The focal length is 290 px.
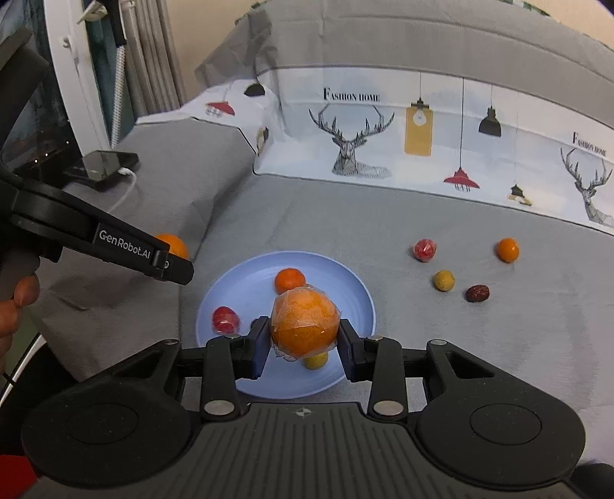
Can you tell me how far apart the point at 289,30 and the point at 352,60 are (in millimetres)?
169

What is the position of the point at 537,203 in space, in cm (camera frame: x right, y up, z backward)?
(48.5, 11.3, -45.1)

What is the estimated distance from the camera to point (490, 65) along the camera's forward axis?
418 mm

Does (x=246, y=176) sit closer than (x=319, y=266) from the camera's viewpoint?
No

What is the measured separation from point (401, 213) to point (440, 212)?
2.90 inches

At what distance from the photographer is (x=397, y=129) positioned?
566mm

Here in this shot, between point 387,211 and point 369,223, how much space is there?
0.047 metres

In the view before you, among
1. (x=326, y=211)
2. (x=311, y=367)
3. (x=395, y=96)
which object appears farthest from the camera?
(x=395, y=96)

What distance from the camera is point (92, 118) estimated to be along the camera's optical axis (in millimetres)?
765

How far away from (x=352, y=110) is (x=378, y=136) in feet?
0.281

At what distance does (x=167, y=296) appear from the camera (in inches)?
13.40

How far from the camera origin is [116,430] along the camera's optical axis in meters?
0.042

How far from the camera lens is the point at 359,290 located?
1.084 feet

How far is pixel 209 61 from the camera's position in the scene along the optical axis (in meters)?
0.658

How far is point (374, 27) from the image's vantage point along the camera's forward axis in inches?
18.25

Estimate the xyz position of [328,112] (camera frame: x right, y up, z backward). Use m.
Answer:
(0.052, 0.331, -0.597)

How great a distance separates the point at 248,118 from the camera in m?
0.536

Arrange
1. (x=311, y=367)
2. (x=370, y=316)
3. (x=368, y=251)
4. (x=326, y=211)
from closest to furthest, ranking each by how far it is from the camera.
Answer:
(x=311, y=367) → (x=370, y=316) → (x=368, y=251) → (x=326, y=211)

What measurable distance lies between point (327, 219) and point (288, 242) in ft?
0.265

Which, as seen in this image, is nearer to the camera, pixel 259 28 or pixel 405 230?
pixel 405 230

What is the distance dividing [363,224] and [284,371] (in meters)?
0.268

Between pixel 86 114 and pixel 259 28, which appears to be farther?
pixel 86 114

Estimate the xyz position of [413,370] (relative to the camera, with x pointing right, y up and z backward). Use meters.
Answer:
(0.037, -0.039, -0.088)
